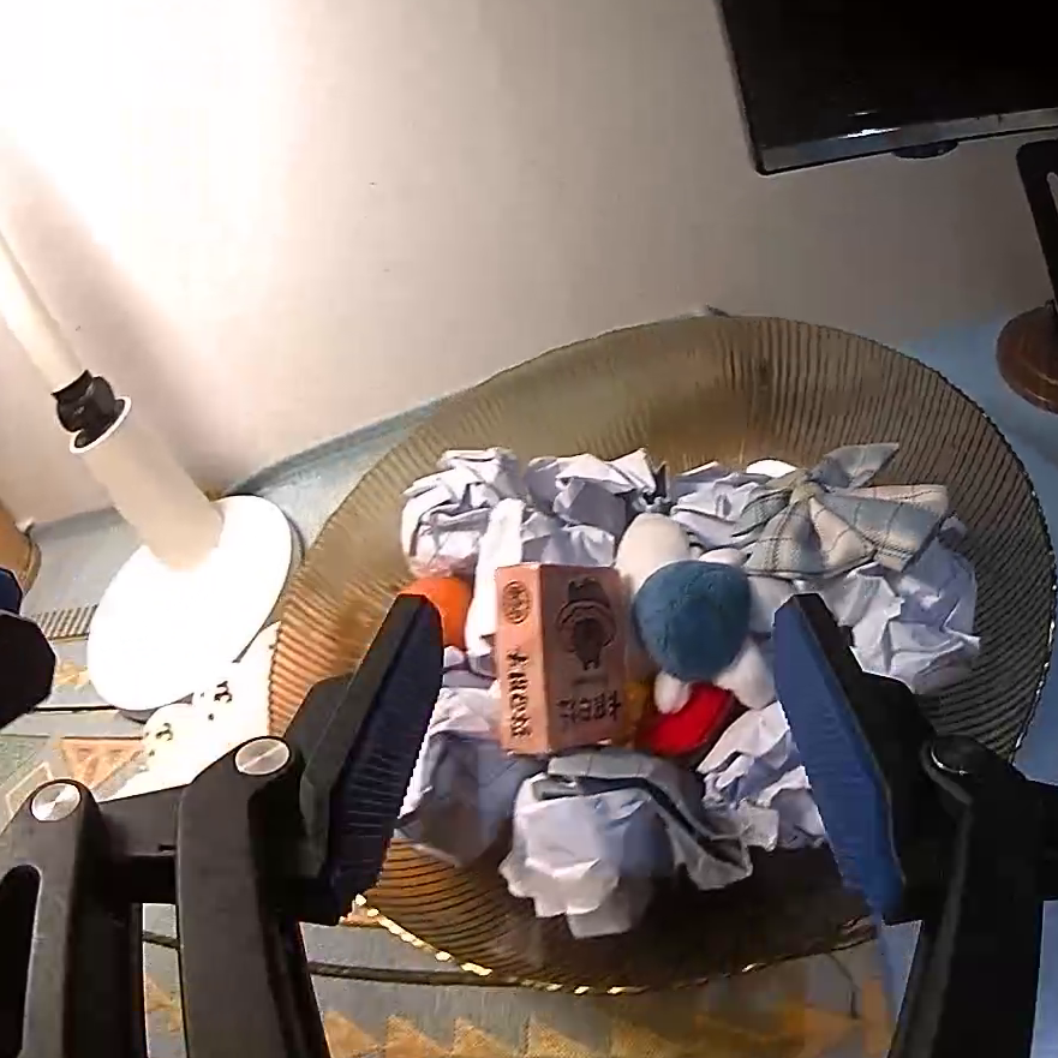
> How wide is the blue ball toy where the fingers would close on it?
around 34mm
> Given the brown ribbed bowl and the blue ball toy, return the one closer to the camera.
the blue ball toy
